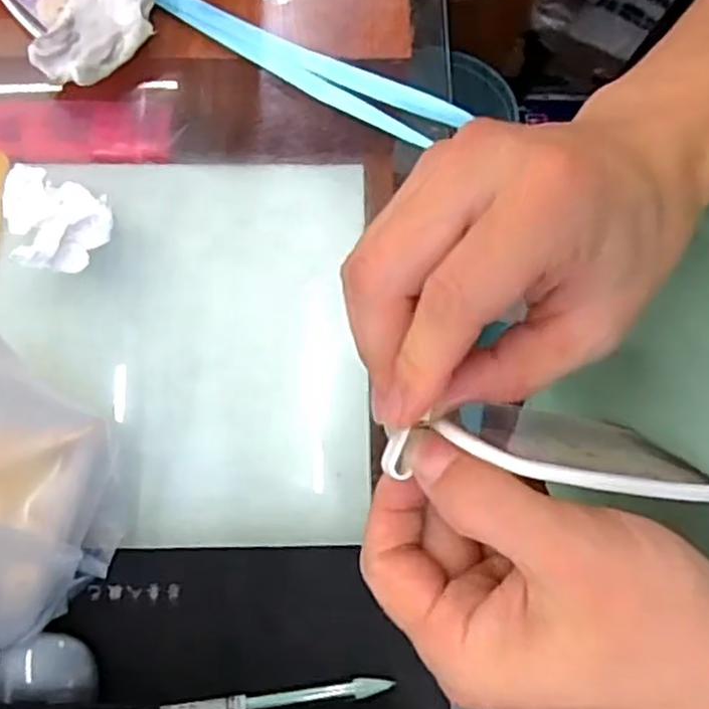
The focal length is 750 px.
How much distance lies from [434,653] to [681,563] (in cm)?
7.4

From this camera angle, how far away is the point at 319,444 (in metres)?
0.464

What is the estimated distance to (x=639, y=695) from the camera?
21.0 centimetres

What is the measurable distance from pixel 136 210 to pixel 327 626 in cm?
28.9

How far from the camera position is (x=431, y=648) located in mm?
234

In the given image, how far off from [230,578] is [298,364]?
0.445ft

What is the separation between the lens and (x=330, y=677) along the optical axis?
1.299 ft

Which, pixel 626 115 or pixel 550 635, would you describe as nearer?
pixel 550 635

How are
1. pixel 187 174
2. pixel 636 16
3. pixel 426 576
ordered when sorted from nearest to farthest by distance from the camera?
pixel 426 576
pixel 187 174
pixel 636 16

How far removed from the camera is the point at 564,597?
0.213 meters

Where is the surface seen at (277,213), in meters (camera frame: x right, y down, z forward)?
(-0.054, -0.097, 0.511)

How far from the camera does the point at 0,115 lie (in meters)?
0.536

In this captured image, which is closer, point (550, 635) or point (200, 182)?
point (550, 635)

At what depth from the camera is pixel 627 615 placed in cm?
20.9

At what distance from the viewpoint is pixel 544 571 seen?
21.5cm

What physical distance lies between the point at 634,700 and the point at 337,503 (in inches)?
10.12

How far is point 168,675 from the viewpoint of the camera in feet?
1.282

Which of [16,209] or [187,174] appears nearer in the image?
[16,209]

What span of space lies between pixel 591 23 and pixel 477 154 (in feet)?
3.928

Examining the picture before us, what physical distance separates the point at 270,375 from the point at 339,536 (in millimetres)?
105

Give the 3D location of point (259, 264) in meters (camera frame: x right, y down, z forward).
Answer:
(-0.064, -0.060, 0.494)

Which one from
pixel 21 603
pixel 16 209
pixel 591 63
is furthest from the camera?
pixel 591 63

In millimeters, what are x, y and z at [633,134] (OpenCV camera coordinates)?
(88, -70, 244)
